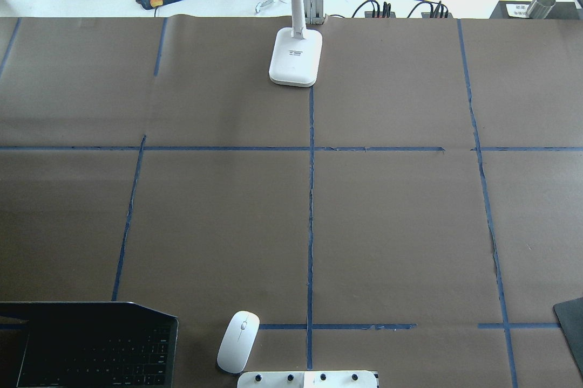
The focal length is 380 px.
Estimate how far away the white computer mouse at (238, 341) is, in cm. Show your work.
Physical span ≈ 5.7 cm
Edge pixels: (224, 336), (252, 346)
Span in pixels = √((252 - 224)² + (346 - 336)²) = 30 px
Distance = focal length × physical span / span in pixels = 380 × 5.7 / 30 = 72.2 cm
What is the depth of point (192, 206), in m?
0.847
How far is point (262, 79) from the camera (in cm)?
97.0
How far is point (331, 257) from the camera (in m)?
0.803
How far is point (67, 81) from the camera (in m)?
0.961
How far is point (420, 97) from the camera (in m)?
0.948
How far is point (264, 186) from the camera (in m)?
0.862
